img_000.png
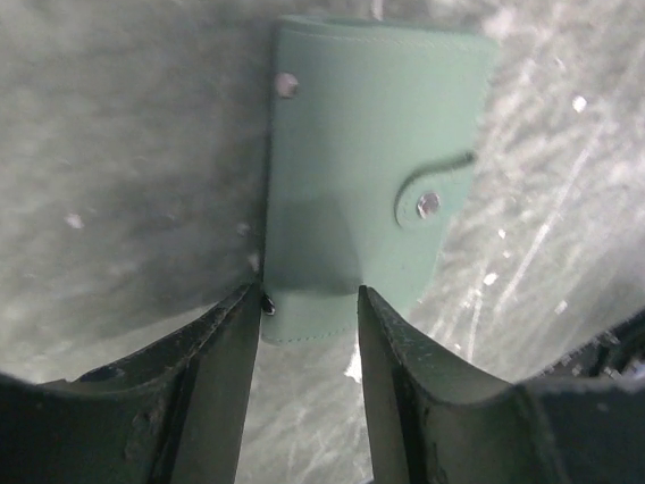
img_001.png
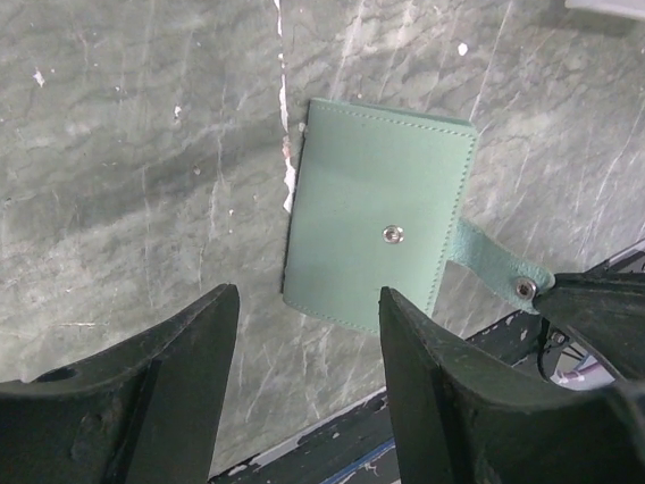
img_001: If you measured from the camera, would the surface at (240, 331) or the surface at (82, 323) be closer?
the surface at (82, 323)
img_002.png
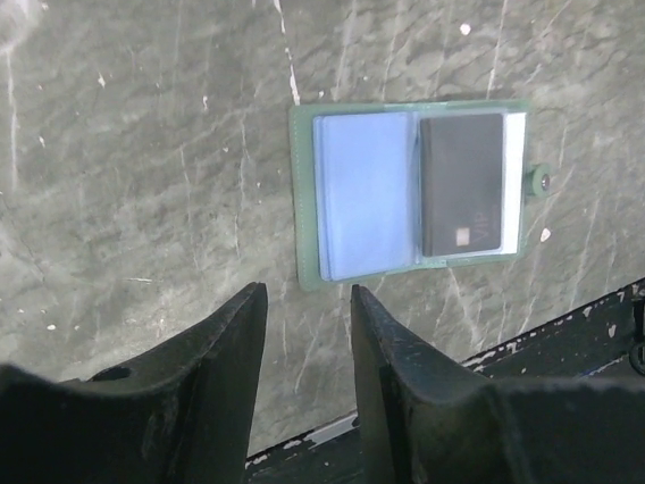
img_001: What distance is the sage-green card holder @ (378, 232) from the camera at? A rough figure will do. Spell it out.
twenty-one centimetres
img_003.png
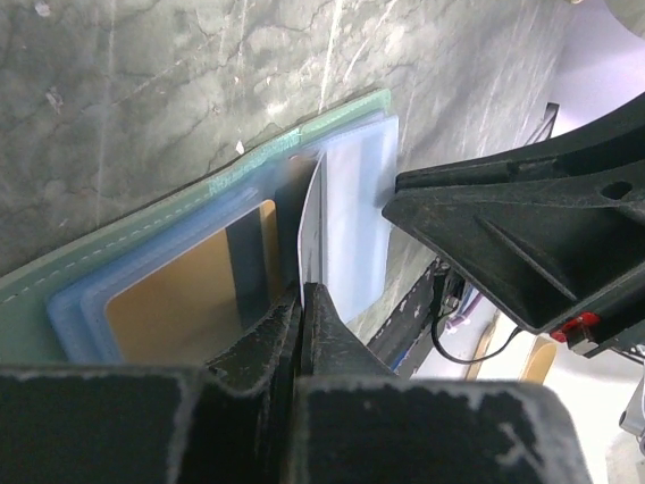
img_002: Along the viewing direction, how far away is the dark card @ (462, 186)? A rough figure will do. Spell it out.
twenty-seven centimetres
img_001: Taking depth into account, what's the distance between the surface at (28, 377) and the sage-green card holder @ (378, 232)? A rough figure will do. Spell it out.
sixteen centimetres
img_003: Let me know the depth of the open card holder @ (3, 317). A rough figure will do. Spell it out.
nine centimetres
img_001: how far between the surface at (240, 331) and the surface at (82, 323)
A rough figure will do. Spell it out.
eight centimetres
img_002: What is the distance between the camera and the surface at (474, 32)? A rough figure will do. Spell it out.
twenty-seven centimetres
